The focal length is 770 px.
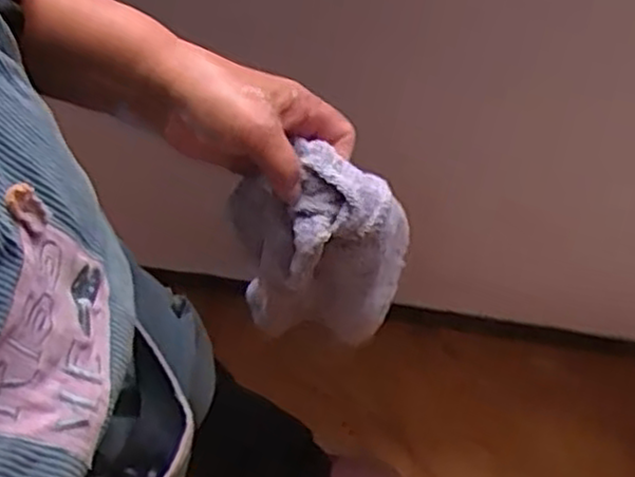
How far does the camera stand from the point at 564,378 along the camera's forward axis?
130.1 centimetres

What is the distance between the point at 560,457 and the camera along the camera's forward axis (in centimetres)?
125.7

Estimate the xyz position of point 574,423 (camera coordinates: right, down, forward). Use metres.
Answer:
(0.422, 0.305, 1.275)

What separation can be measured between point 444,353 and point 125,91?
3.195ft

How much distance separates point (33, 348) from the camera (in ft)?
1.08

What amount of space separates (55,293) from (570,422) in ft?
3.63

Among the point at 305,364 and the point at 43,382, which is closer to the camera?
the point at 43,382

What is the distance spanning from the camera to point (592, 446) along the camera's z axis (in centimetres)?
125.5

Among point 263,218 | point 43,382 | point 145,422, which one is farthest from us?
point 263,218

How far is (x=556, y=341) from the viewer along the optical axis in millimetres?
1317

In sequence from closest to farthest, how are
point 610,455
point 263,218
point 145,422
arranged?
point 145,422
point 263,218
point 610,455

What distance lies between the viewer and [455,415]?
4.235 ft

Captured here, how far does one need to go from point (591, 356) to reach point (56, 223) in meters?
1.13

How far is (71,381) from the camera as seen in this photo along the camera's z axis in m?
0.36

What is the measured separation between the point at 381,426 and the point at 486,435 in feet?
0.57

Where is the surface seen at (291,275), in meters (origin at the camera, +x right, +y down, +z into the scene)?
(-0.018, 0.025, 0.513)

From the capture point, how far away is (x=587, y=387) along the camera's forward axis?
1287mm

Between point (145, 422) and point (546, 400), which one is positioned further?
point (546, 400)

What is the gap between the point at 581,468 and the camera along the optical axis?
1246mm

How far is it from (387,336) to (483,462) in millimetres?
257

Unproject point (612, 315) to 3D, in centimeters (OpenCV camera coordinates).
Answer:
(44.6, 11.6, 117.3)

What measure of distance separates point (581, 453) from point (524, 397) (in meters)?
0.12

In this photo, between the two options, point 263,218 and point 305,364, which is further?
point 305,364
